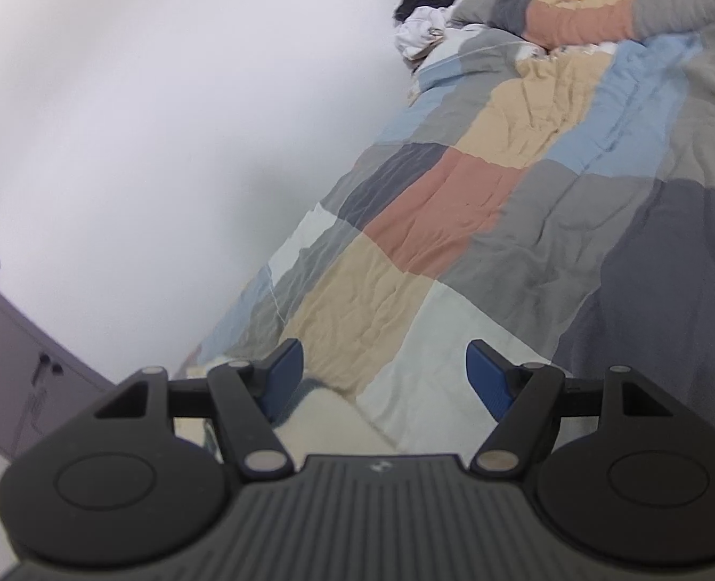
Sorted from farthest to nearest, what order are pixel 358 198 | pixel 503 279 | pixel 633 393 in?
pixel 358 198, pixel 503 279, pixel 633 393

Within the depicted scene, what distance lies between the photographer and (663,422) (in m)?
0.057

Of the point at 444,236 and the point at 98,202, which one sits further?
the point at 98,202

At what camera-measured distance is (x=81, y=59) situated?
88.2 cm

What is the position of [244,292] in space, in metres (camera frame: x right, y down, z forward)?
(-0.244, 0.007, 0.837)

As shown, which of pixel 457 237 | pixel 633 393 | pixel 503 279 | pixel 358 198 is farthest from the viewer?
pixel 358 198

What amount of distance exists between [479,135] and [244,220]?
0.914 m

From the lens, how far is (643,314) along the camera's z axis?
7.54 inches

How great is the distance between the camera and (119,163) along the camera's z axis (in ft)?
3.466

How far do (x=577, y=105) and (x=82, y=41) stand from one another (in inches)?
53.90

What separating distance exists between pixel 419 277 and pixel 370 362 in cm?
9.8

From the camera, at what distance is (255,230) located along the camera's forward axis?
1260 mm

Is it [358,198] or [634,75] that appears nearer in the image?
[634,75]

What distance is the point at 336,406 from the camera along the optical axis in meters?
0.354

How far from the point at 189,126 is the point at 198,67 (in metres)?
0.187

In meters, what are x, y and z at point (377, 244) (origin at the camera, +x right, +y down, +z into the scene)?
(0.026, -0.059, 0.518)

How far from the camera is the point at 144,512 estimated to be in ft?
0.147

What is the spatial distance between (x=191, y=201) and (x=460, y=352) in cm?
111.2

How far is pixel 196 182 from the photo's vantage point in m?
1.151

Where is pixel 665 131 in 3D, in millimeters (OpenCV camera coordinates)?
(265, -132, 248)

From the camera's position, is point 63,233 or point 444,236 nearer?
point 444,236

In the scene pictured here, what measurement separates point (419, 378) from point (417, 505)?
0.274 m

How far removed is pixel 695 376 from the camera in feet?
0.478
